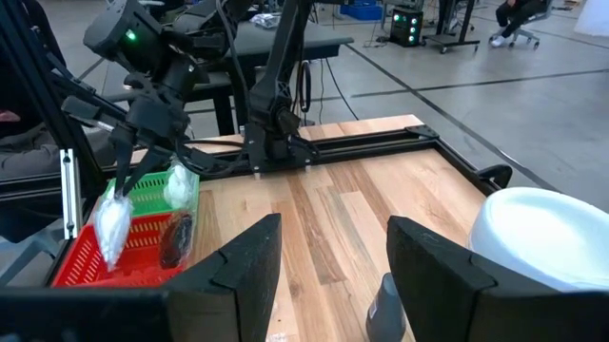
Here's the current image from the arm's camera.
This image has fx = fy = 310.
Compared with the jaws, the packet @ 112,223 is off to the left.
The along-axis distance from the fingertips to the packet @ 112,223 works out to 21.6 centimetres.
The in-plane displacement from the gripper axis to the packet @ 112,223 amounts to 23.5 centimetres left and 12.5 centimetres down.
